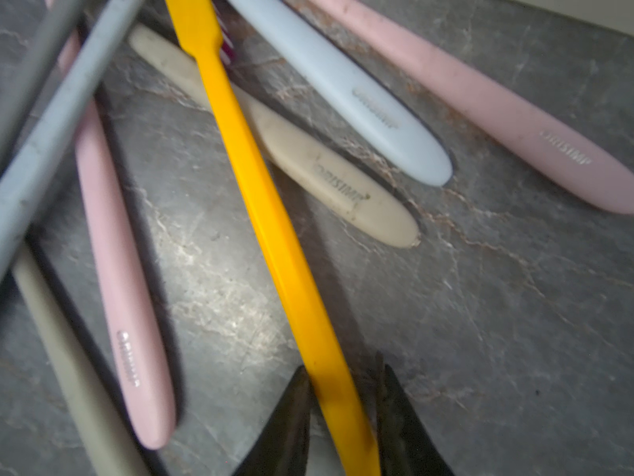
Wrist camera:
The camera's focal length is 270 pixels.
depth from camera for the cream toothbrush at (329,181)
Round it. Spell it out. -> Nine centimetres
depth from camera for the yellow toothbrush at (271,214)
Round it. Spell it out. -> Nine centimetres
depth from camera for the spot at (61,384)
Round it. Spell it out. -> Ten centimetres
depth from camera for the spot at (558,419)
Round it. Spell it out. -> Nine centimetres
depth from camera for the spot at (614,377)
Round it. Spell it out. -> Nine centimetres
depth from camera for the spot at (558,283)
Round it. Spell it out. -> Nine centimetres
